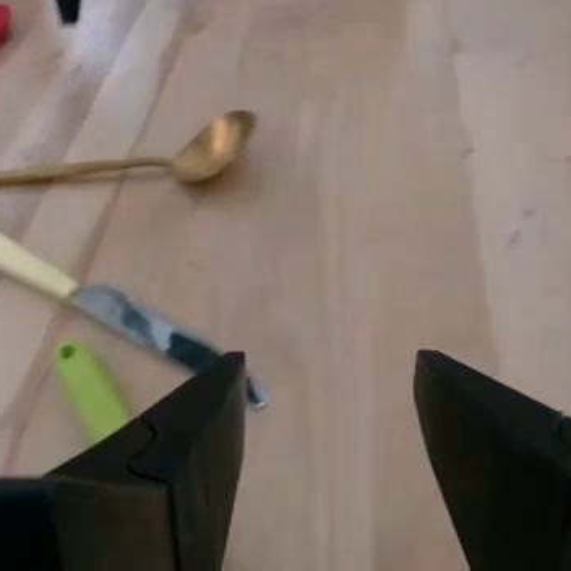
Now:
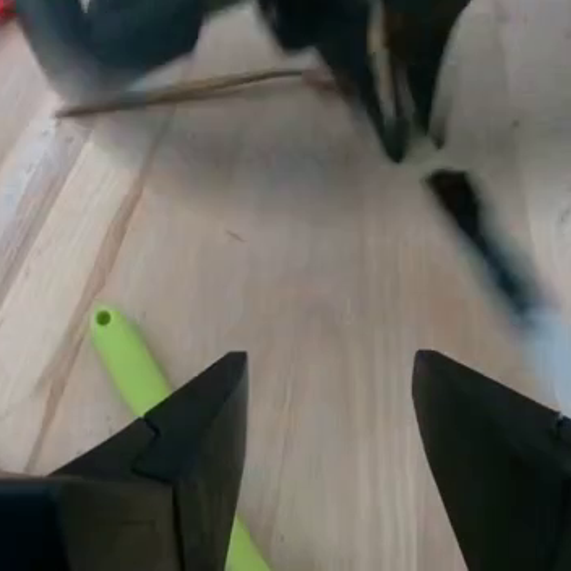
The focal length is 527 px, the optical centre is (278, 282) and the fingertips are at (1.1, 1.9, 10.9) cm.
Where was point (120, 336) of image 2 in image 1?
[84, 369]
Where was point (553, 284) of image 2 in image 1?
[503, 306]
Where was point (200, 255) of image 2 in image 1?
[163, 286]
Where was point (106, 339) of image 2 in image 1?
[70, 373]
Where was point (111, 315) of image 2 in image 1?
[75, 349]
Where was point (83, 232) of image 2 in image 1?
[49, 268]
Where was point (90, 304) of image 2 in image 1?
[53, 340]
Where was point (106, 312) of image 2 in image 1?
[70, 346]
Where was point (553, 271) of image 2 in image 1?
[503, 293]
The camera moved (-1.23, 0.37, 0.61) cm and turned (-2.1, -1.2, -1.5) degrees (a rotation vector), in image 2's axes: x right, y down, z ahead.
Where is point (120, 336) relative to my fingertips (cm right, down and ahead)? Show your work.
Same point in image 1: (84, 369)
Lens distortion: small
Without the rotation = (84, 369) rotated by (2.1, 1.2, 1.5) degrees = (95, 344)
Parallax in x = 95 − 120 = -25 px
Pixels from centre = 95 − 278 = -183 px
Depth = (focal length × move right − pixels from centre × move ahead) / parallax = (527 × (-1.23) − (-183) × 0.61) / (-25) = (-648.21 − (-111.63)) / (-25) = -536.58 / (-25) = 21.5 cm
Right of the camera = (x − centre x) × depth / focal length = (120 − 278) × 21.5 / 527 = -6.4 cm
Down from the camera = (y − centre y) × depth / focal length = (336 − 282) × 21.5 / 527 = 2.2 cm
From the fingertips = (right, down, depth) − fingertips = (-6.4, 2.2, 21.5) − (1.1, 1.9, 10.9) = (-7.5, 0.3, 10.6) cm
Between the fingers? no
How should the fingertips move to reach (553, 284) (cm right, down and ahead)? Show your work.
Same point in image 1: (503, 306)
Lens distortion: small
Without the rotation = (503, 306) rotated by (2.1, 1.2, 1.5) degrees = (515, 293)
Parallax in x = 515 − 553 = -38 px
Pixels from centre = 515 − 278 = 237 px
Depth = (focal length × move right − pixels from centre × move ahead) / parallax = (527 × (-1.23) − 237 × 0.61) / (-38) = (-648.21 − 144.57) / (-38) = -792.78 / (-38) = 20.9 cm
Right of the camera = (x − centre x) × depth / focal length = (553 − 278) × 20.9 / 527 = 10.9 cm
Down from the camera = (y − centre y) × depth / focal length = (284 − 282) × 20.9 / 527 = 0.1 cm
From the fingertips = (right, down, depth) − fingertips = (10.9, 0.1, 20.9) − (1.1, 1.9, 10.9) = (9.8, -1.8, 10.0) cm
Between the fingers? no
